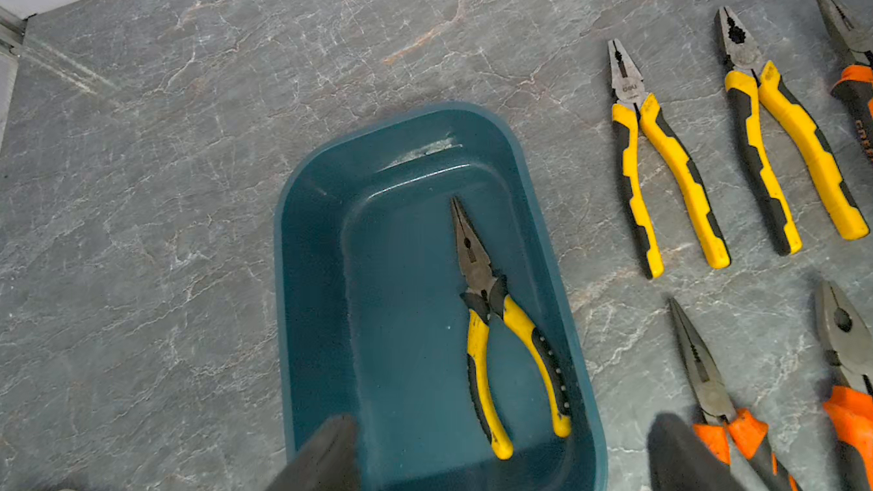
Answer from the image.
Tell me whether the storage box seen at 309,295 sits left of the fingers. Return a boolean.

true

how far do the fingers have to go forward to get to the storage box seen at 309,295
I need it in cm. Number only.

16.4

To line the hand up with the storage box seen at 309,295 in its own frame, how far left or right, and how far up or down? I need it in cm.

left by 11.9, then down by 9.7

